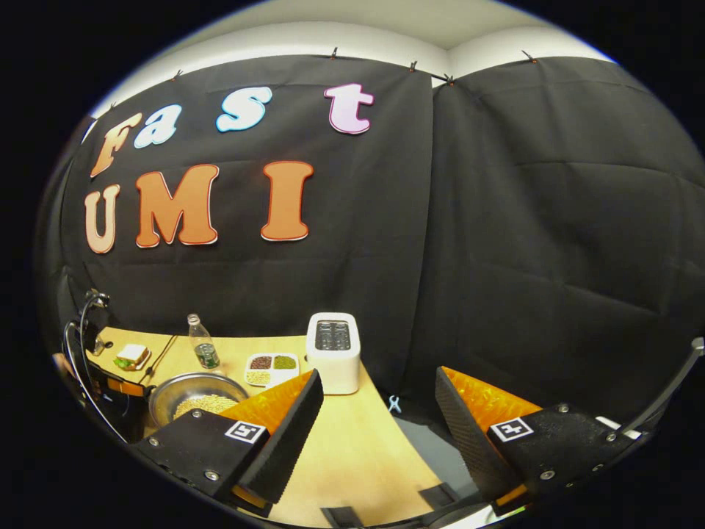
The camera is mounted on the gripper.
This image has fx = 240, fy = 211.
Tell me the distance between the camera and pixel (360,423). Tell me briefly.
Approximately 13.9 inches.
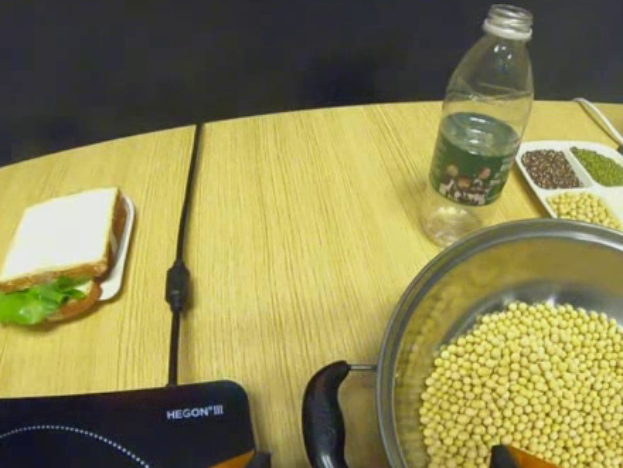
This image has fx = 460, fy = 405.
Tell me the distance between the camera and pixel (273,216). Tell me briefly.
Approximately 16.4 inches.
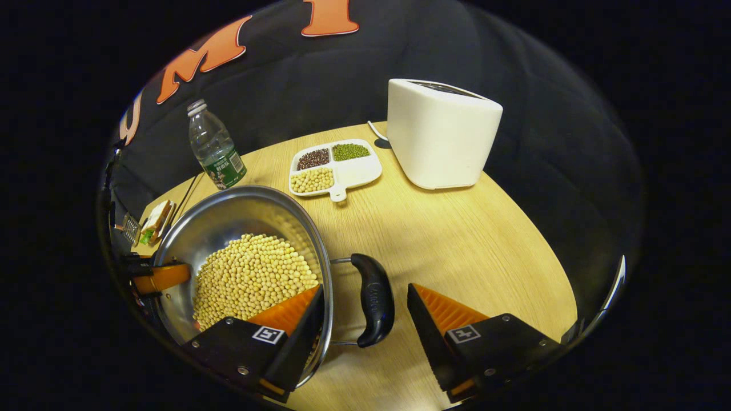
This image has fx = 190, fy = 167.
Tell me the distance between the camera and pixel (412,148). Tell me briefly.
Approximately 8.2 inches.
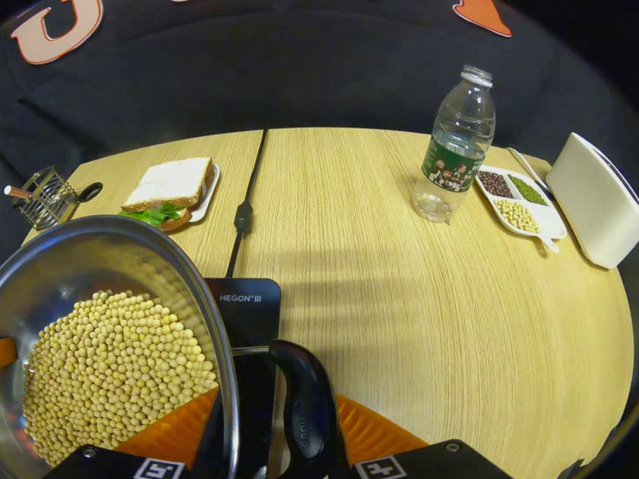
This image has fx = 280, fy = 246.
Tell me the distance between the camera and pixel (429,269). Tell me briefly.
Approximately 11.4 inches.
